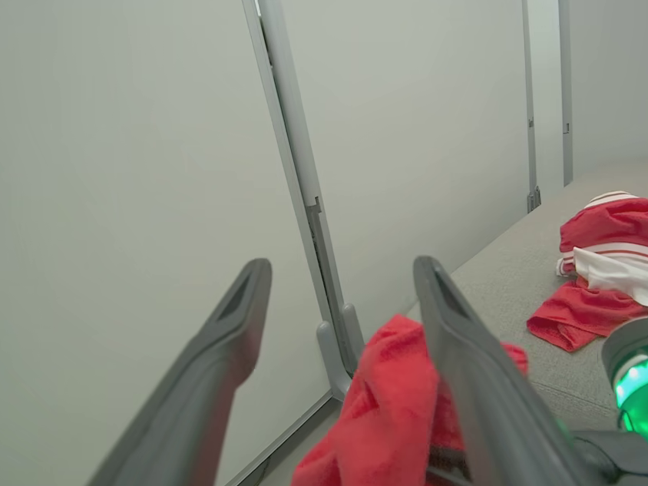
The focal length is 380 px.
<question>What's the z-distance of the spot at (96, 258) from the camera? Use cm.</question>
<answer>51.8 centimeters</answer>
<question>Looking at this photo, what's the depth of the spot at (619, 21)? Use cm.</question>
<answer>98.1 centimeters</answer>
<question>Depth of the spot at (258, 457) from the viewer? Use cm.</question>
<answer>72.5 centimeters</answer>
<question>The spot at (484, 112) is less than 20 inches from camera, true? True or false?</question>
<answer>false</answer>
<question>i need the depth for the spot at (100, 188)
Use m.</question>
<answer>0.513 meters</answer>
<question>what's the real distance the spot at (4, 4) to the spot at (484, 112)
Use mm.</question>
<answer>1148 millimeters</answer>
